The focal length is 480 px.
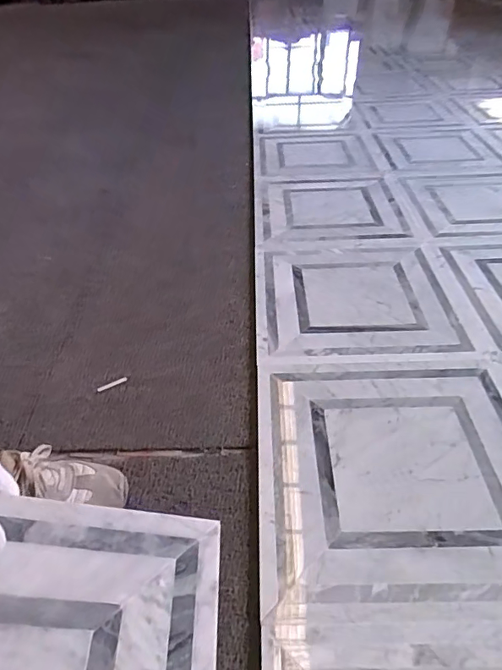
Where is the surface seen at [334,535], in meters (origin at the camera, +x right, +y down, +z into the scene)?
(0.102, 0.244, 0.590)

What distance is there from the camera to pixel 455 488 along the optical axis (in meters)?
0.634

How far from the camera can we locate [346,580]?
548 millimetres

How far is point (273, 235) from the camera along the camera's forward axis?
1.178 meters

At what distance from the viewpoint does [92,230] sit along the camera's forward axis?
1535 mm

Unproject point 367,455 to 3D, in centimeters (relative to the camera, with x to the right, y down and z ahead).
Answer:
(16.3, 16.9, 67.7)

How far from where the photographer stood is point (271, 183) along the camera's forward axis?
146.4 cm

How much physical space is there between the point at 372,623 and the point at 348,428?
10.31 inches

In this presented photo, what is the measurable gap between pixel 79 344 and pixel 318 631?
24.56 inches

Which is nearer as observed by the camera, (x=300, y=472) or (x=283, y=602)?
(x=283, y=602)

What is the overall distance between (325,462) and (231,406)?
0.587 feet

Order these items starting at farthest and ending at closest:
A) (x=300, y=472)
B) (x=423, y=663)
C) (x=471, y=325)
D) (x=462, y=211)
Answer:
(x=462, y=211), (x=471, y=325), (x=300, y=472), (x=423, y=663)

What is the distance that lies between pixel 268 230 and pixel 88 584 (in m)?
0.945

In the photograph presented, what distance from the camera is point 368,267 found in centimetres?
105.9

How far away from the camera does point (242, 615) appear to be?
0.533 m

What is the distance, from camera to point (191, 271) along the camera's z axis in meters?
1.143

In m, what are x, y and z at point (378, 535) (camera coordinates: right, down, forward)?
(0.155, 0.243, 0.587)

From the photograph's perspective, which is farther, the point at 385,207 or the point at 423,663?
the point at 385,207

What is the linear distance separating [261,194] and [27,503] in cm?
113.9

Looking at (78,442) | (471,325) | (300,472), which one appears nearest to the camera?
(300,472)

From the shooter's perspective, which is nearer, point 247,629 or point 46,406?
point 247,629

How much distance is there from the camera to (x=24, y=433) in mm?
730

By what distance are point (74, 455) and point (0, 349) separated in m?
0.342
